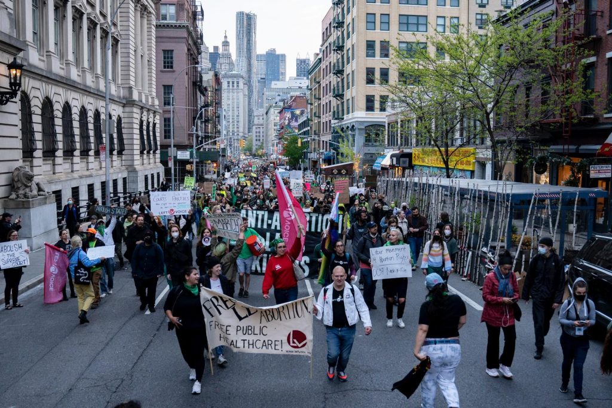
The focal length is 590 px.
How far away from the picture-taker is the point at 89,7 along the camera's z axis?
35188 millimetres

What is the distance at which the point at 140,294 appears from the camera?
12.2m

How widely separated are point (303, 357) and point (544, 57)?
20.7 metres

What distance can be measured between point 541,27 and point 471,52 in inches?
188

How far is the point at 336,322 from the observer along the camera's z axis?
7.66m

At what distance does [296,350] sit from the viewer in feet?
26.4

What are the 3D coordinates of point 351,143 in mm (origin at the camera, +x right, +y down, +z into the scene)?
(5488, -7210, 70812)

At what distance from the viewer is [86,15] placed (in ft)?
112

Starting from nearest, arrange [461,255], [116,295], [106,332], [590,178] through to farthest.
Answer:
[106,332] < [116,295] < [461,255] < [590,178]

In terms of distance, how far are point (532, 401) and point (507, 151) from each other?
2616 cm

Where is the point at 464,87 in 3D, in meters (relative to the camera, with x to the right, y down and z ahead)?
(7.00, -5.15, 26.12)

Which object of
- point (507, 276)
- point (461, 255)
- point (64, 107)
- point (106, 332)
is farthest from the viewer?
point (64, 107)

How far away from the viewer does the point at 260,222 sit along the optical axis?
15703 mm

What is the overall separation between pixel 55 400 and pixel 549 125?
2514 centimetres

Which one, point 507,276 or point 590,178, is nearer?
point 507,276

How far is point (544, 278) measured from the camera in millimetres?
8922

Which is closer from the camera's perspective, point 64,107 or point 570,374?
point 570,374

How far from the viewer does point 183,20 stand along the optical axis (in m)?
71.3

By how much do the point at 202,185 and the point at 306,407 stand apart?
30.8m

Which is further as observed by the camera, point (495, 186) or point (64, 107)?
point (64, 107)

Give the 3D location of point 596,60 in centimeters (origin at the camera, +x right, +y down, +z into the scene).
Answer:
(1208, -594, 2450)

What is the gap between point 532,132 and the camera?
2906 cm

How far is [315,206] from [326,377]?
1387 cm
